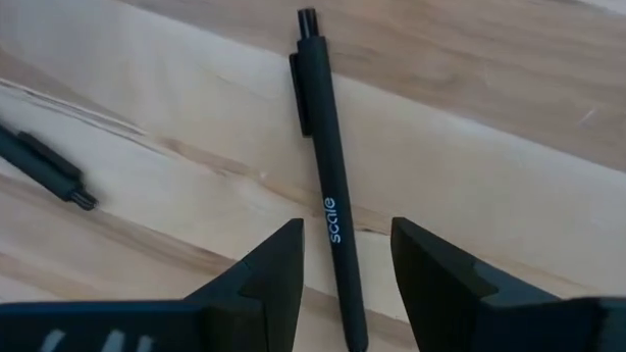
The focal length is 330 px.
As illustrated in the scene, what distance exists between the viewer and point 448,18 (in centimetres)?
11.0

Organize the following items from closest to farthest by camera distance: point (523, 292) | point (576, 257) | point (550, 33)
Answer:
point (523, 292), point (550, 33), point (576, 257)

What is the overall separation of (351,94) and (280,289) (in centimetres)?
7.8

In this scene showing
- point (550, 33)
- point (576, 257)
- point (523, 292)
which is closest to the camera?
point (523, 292)

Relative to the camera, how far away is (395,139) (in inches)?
4.90

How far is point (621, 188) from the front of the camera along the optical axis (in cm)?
12.0

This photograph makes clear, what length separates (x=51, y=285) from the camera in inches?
6.56

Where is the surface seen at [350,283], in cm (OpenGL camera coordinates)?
(1.5, -4.4, -13.6)

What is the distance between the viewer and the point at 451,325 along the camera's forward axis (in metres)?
0.068

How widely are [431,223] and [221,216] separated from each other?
88 millimetres

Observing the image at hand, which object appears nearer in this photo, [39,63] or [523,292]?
[523,292]

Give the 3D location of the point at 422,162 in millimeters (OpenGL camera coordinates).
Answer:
(42, 5, -126)

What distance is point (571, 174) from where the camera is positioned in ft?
0.396

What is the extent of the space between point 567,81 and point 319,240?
0.357ft

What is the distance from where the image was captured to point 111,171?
142 mm

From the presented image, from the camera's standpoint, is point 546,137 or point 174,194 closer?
point 546,137

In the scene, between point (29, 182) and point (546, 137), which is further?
point (29, 182)

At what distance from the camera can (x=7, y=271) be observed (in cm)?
16.8

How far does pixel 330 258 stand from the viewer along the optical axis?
0.469 feet

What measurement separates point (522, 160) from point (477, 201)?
2.2 cm

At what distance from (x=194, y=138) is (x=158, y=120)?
0.051 ft

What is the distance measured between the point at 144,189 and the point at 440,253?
0.402 feet

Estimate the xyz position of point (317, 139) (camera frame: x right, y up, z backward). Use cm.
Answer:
(0.2, 1.3, -12.1)
